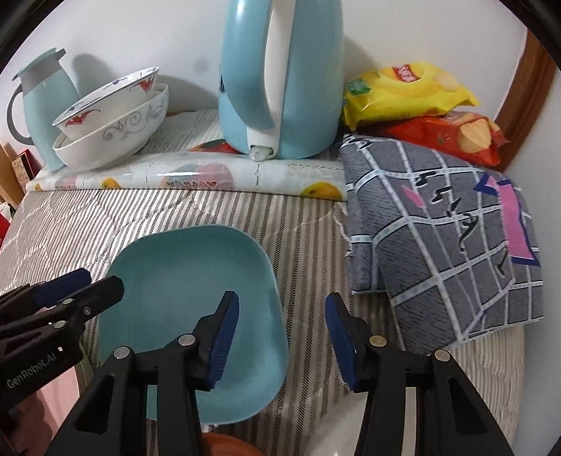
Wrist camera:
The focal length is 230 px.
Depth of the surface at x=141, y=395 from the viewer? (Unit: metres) 0.051
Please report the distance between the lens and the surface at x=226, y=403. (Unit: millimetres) 109
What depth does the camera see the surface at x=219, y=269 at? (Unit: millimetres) 160
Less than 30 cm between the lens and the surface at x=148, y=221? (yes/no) yes
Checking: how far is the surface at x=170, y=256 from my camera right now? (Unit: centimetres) 16.3
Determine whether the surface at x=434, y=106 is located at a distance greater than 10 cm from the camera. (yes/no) yes
